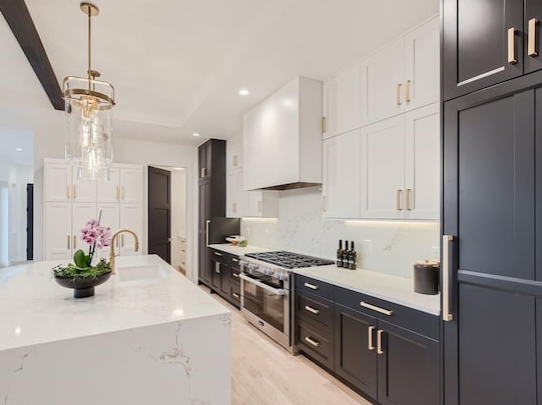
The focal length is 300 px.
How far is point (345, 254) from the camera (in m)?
2.93
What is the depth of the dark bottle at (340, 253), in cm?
297.7
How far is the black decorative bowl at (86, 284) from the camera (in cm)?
161.1
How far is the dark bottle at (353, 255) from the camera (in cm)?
285.2
